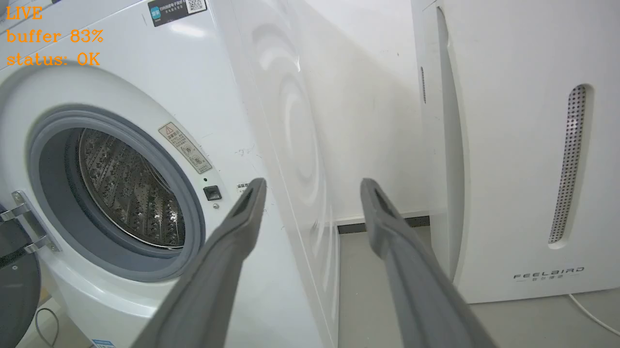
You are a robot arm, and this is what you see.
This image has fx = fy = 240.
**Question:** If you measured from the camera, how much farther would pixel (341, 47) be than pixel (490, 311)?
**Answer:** Approximately 134 millimetres.

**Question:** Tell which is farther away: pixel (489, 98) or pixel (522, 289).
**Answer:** Probably pixel (522, 289).

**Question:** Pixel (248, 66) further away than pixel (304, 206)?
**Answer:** No

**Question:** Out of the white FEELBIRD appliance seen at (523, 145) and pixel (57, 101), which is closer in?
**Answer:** The nearer one is pixel (57, 101).

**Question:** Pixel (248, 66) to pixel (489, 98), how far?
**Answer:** Roughly 372 millimetres.

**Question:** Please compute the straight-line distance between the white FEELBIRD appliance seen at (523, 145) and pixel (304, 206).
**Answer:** Roughly 394 millimetres in a straight line.

